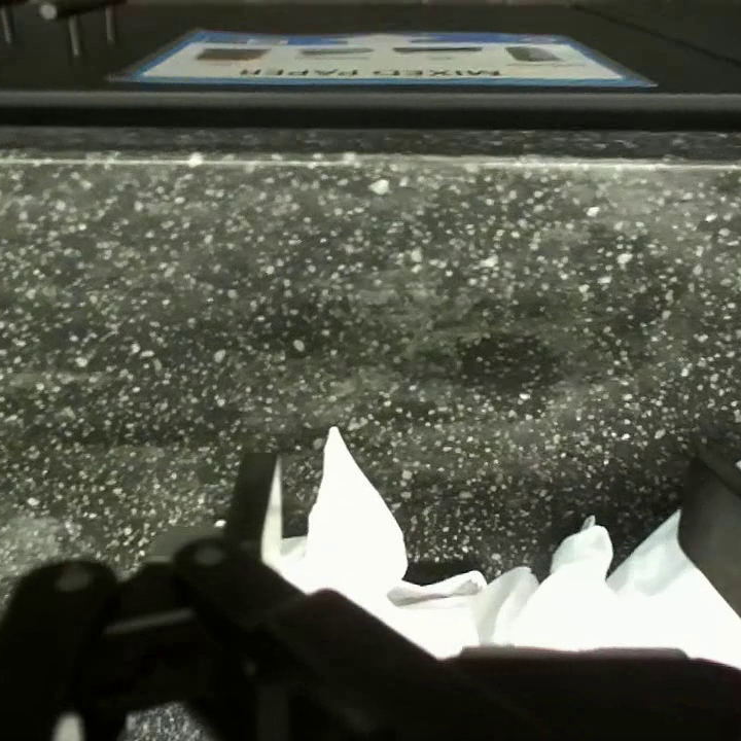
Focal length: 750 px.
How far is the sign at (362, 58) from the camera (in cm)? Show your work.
True size ~ 29.0 cm
Edge pixels: (154, 57), (610, 61)
Size in the image = sqrt((610 - 154)**2 + (61 - 57)**2) = 456 px
Depth = focal length * true size / size in the image = 750 * 29.0 / 456 = 47.7 cm
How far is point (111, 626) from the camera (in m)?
0.10
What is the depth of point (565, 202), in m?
0.23
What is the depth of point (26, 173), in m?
0.23
